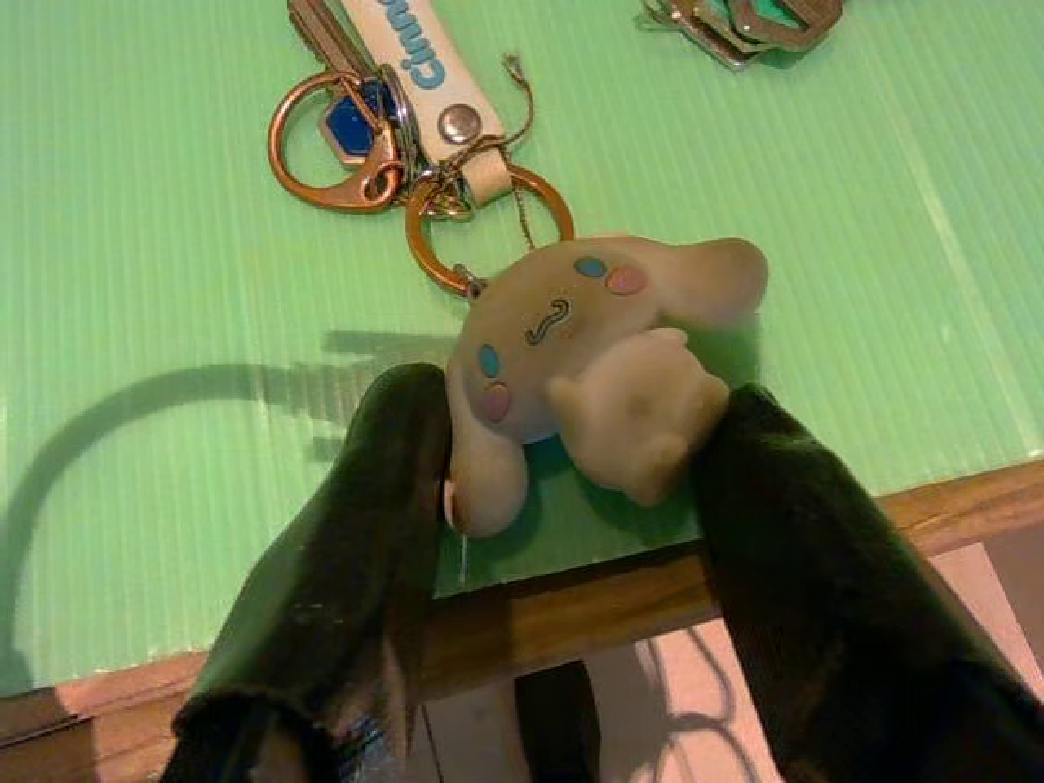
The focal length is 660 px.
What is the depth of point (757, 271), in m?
0.090
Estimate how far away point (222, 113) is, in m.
0.126
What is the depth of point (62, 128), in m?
0.126
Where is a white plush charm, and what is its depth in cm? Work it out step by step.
Pixel: (566, 349)
Endpoints: (447, 385), (726, 388)
Span in the image = √((726 − 447)² + (388 − 385)²) = 279 px
Actual span ≈ 3.7 cm
Depth = focal length × actual span ÷ span in the image = 660 × 3.7 ÷ 279 = 8.8 cm
